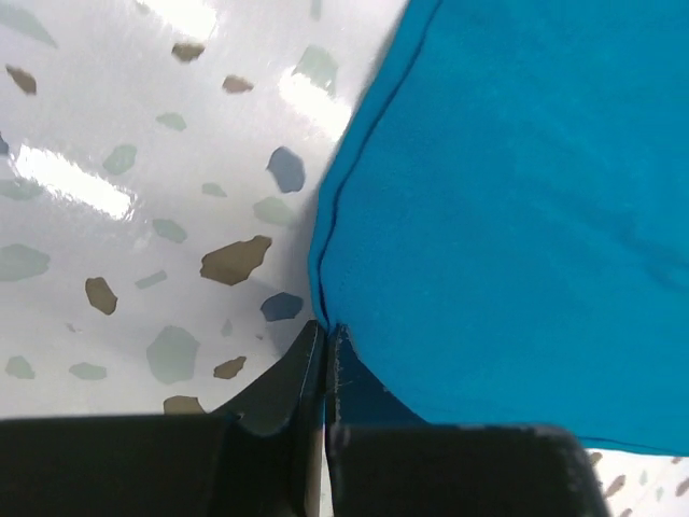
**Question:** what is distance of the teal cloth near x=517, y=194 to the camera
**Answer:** approximately 17.4 centimetres

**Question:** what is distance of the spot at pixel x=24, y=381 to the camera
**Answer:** approximately 14.0 centimetres

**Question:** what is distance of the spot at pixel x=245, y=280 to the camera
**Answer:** approximately 15.2 centimetres

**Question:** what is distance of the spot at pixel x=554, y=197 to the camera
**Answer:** approximately 18.1 centimetres

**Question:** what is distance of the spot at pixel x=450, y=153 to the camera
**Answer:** approximately 16.0 centimetres

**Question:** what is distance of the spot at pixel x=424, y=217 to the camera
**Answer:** approximately 16.4 centimetres

